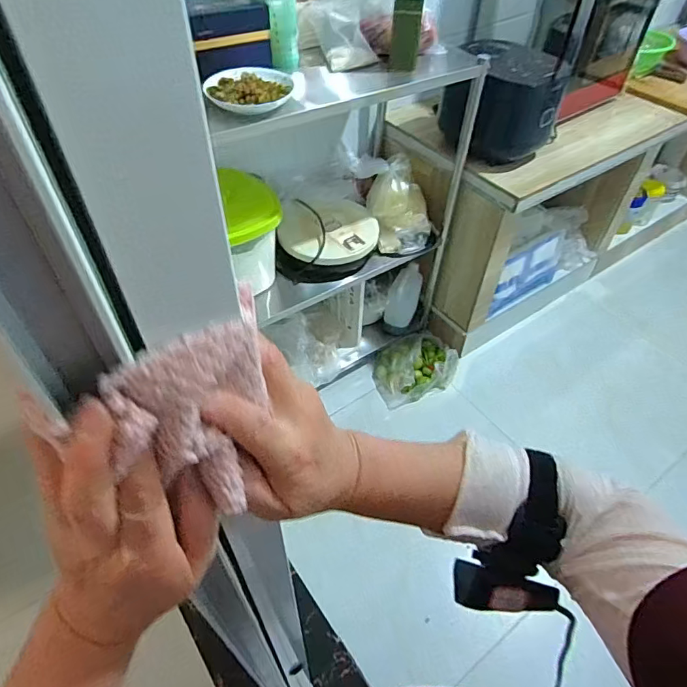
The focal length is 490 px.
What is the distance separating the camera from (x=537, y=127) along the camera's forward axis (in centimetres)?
131.4

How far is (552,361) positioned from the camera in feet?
5.94

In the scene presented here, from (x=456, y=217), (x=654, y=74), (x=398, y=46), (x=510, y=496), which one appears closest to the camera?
(x=510, y=496)

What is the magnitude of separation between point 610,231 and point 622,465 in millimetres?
929

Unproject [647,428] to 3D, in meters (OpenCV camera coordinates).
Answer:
(0.967, 0.269, 1.555)

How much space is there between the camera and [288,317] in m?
1.48

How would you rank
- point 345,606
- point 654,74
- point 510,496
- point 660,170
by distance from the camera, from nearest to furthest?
point 510,496 → point 345,606 → point 654,74 → point 660,170

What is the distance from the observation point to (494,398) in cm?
163.8

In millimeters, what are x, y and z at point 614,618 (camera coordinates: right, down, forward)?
(152, 154, 274)

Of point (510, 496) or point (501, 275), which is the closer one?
point (510, 496)

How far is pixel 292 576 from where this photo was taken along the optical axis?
4.108ft

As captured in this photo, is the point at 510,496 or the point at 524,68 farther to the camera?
the point at 524,68

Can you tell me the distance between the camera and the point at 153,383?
18.4cm

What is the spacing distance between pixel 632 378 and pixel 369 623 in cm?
119.2

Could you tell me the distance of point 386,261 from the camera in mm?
1461

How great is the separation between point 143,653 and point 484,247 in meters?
1.32

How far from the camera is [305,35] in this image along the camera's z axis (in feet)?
3.62

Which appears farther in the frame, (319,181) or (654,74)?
(654,74)

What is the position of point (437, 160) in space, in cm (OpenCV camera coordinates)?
(28.4, -54.9, 147.0)

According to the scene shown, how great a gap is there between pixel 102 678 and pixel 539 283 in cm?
180.5

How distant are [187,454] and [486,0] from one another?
1.77 metres

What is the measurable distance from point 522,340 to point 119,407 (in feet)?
6.08

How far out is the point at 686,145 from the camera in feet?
6.82
